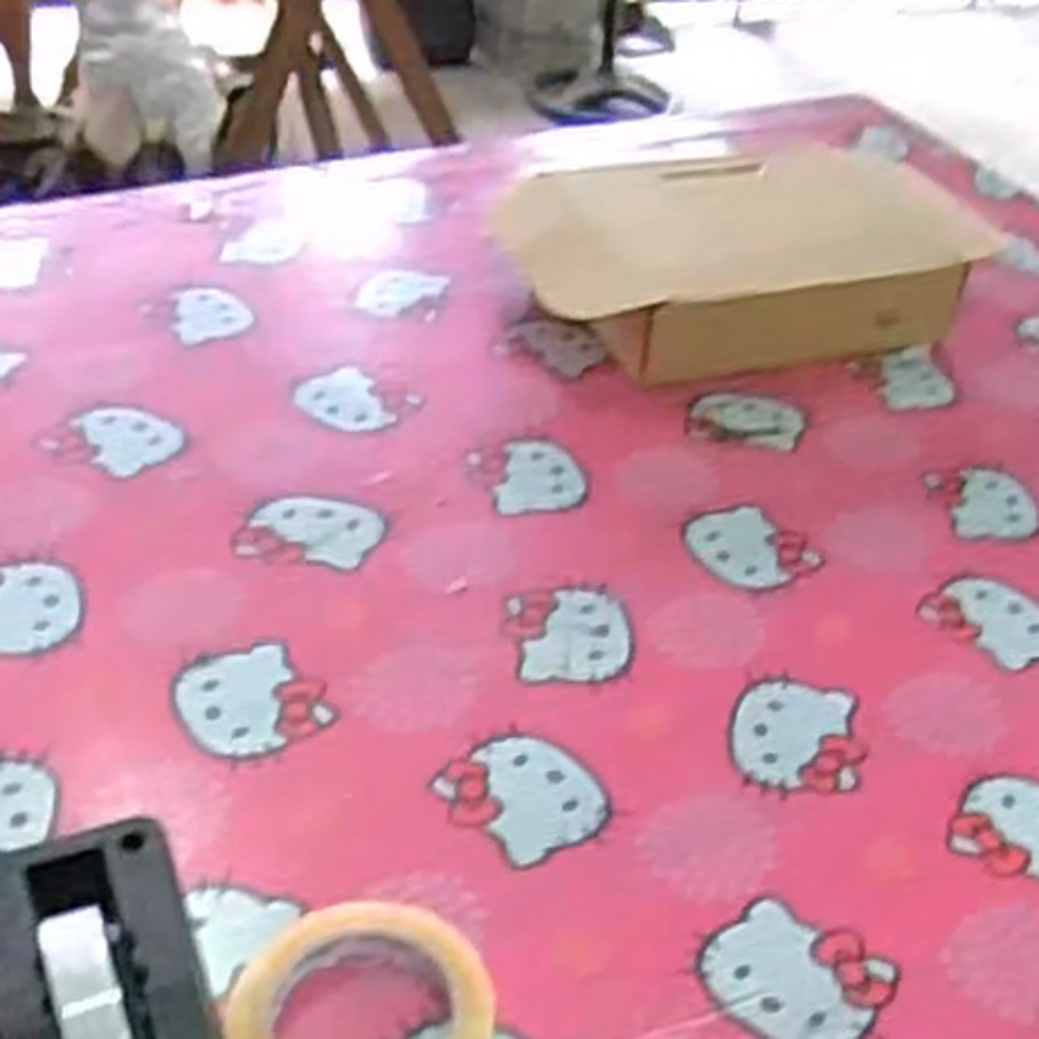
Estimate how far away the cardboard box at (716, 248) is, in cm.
106.9
